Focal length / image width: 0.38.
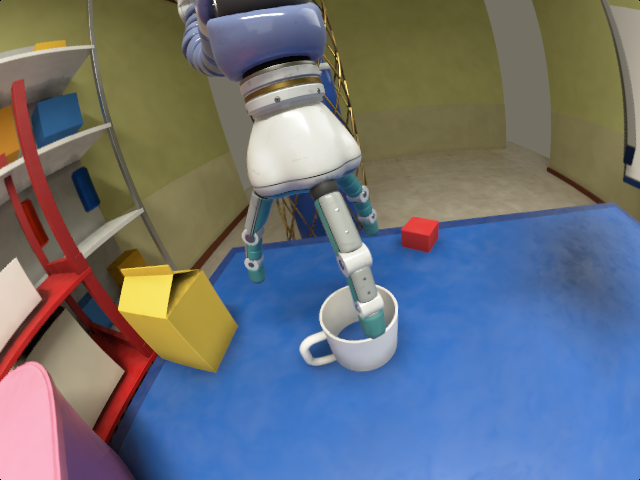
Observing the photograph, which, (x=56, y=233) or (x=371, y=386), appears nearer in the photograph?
(x=371, y=386)

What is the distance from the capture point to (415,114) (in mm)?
3434

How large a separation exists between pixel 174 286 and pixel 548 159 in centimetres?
482.2

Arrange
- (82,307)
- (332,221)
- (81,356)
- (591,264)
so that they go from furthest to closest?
(82,307) → (81,356) → (591,264) → (332,221)

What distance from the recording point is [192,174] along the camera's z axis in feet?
7.141

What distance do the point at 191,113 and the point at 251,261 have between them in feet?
8.936

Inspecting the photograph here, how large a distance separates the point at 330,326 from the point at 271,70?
287 mm

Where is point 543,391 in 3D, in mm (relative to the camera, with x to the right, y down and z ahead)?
(258, 175, 150)

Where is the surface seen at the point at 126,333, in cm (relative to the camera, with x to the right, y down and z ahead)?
(-55.2, 26.7, 49.3)

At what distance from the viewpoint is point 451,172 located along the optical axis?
2.760 m

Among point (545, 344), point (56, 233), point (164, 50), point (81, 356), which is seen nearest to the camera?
point (545, 344)

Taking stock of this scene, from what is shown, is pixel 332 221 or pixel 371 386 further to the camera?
pixel 371 386

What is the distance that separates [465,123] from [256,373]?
4567 millimetres

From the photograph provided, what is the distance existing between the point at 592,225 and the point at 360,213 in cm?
62.8

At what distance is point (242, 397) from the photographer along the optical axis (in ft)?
0.854

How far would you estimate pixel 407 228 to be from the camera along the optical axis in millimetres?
444

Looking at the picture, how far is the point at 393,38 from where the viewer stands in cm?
278.5

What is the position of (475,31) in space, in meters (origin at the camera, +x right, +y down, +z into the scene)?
(2.624, -3.519, 2.339)

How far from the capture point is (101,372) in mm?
406

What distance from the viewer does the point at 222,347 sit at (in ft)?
1.081

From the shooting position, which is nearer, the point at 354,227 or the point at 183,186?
the point at 354,227

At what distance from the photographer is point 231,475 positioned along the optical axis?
0.164 meters

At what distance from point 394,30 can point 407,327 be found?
4369 millimetres
